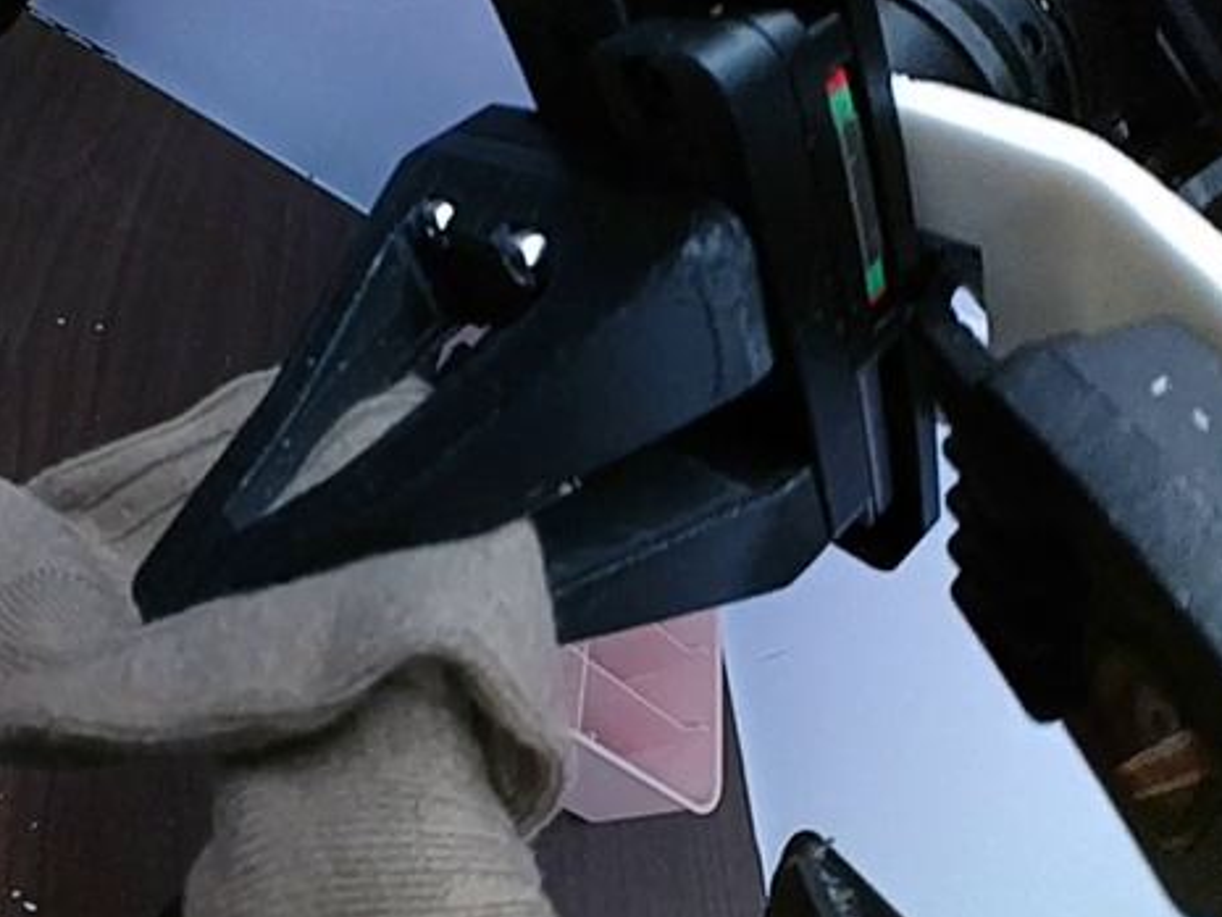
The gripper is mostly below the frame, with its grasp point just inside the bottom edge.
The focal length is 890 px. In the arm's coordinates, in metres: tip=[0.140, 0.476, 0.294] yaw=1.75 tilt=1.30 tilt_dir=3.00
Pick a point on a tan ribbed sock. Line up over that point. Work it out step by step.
Tan ribbed sock: pixel (369, 702)
Spot straight below the gripper: (526, 883)
Error right in the picture ≈ -0.034 m
Error up in the picture ≈ 0.008 m
Picture right, in the arm's axes = (cos(yaw), sin(yaw)) = (cos(1.75), sin(1.75)) = (-0.178, 0.984)
Picture up, in the arm's axes = (-sin(yaw), cos(yaw)) = (-0.984, -0.178)
Move = error right × picture right + error up × picture up = -0.034 × (-0.178, 0.984) + 0.008 × (-0.984, -0.178) = (-0.002, -0.035) m
New position = tip + move = (0.140, 0.476) + (-0.002, -0.035) = (0.138, 0.441) m
Length of the move = √((-0.002)² + (-0.035)²) = 0.035 m
Lined up already (within 0.02 m)? 0.035 ≥ 0.02, so no
